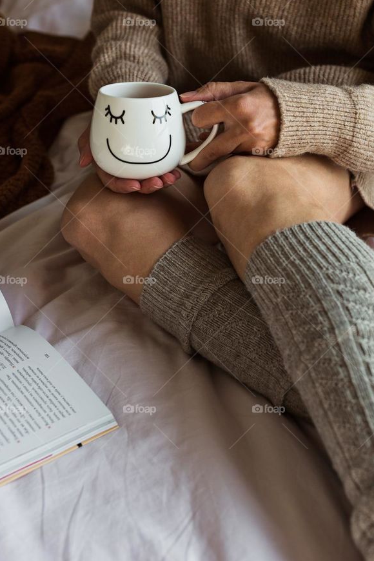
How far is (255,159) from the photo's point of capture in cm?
78

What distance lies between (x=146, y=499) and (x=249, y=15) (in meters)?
0.69

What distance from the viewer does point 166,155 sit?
0.77m

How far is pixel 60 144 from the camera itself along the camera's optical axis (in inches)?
47.6

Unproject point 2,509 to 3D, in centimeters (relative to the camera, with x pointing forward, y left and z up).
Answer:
(61, 15, -19)

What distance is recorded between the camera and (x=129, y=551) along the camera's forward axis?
1.87 ft

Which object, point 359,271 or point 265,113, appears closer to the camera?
point 359,271

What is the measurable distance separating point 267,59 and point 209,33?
10 centimetres

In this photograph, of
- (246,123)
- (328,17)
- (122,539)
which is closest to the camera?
(122,539)

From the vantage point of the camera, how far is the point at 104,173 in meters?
0.85

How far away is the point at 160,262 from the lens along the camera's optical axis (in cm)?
80

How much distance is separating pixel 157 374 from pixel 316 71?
0.47 m

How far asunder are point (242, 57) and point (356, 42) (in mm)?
167

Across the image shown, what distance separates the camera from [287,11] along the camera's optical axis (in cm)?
96

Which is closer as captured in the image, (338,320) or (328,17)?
(338,320)

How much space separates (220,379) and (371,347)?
0.22m

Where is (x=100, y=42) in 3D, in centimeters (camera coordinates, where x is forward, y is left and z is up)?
(101, 13, 35)

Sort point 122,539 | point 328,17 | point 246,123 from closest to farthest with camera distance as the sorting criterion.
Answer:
point 122,539 → point 246,123 → point 328,17

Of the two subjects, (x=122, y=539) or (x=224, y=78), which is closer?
(x=122, y=539)

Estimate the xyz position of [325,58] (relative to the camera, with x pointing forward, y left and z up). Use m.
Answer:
(0.99, -0.20, 0.32)

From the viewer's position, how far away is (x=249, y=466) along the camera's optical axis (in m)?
0.64

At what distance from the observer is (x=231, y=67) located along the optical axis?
3.35 feet

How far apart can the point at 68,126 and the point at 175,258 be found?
54 cm
